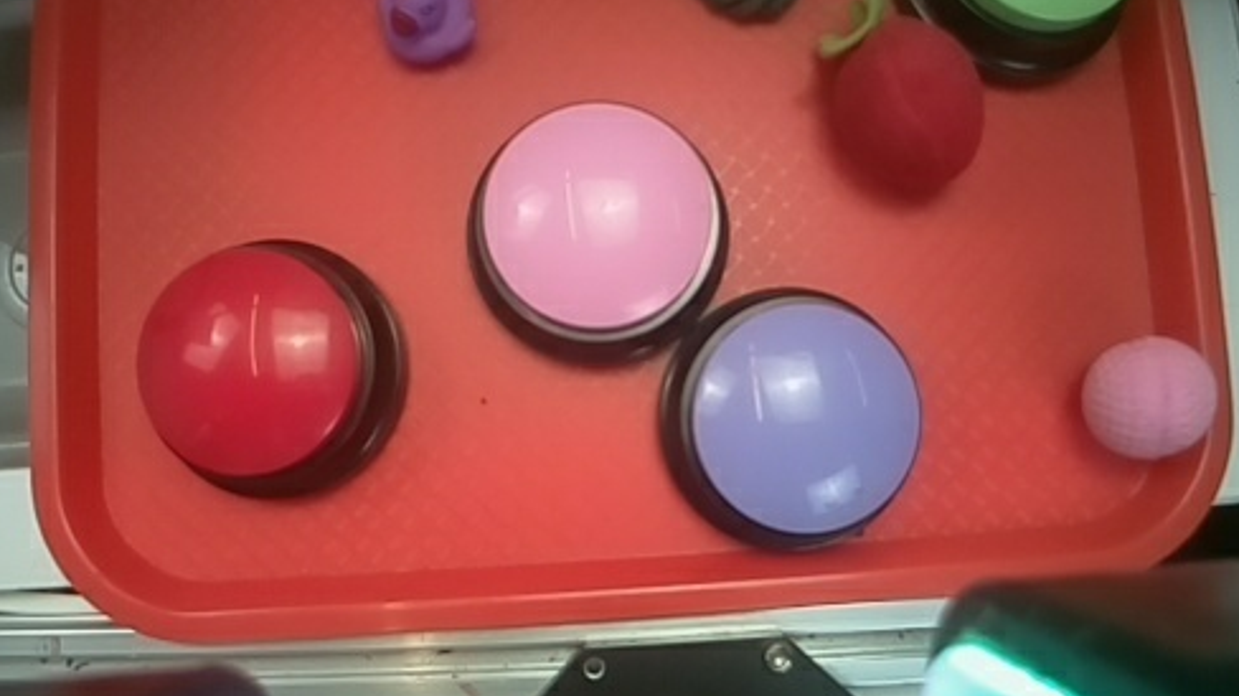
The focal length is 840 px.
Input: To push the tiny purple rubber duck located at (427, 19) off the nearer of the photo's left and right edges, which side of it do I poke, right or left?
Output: right
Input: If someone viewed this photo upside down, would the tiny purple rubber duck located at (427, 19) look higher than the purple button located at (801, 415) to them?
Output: no
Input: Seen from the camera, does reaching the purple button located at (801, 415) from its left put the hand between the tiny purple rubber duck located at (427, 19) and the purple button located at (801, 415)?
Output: yes
